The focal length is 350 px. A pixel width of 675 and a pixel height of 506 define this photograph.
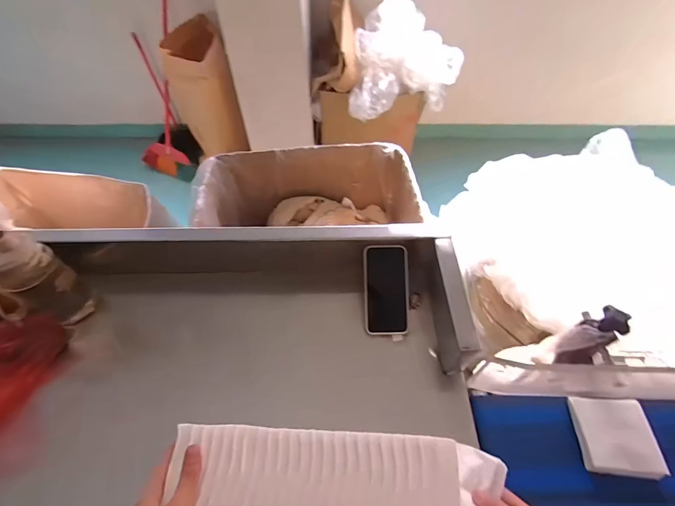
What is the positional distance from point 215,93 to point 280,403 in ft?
5.325

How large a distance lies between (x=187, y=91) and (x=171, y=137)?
1.327 ft

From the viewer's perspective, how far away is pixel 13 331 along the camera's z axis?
1.885 feet

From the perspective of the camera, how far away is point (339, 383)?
576mm

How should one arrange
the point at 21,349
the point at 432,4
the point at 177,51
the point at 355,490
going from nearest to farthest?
the point at 355,490 → the point at 21,349 → the point at 177,51 → the point at 432,4

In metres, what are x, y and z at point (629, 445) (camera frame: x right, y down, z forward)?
(0.400, 0.262, 0.484)

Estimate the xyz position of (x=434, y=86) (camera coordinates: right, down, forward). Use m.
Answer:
(0.470, -0.802, 1.651)

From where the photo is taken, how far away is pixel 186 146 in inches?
80.64

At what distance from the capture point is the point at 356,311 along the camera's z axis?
0.608 metres

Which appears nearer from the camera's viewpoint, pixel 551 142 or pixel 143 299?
pixel 143 299

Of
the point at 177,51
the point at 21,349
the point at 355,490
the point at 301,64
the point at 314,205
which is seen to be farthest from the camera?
the point at 177,51

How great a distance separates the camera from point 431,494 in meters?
0.410

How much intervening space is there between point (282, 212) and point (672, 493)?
3.571ft

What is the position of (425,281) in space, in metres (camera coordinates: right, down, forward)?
(0.167, 0.054, 0.659)

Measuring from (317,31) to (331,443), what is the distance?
1.923 metres

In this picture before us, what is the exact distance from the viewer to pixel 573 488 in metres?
0.539

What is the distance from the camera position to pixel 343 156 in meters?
1.077

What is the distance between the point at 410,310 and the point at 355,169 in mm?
605

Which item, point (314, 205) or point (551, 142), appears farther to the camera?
point (551, 142)

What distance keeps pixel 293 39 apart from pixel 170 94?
3.320 ft

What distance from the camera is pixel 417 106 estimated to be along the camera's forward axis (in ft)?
5.432

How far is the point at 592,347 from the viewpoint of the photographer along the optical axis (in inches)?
21.71

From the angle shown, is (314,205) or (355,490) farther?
(314,205)
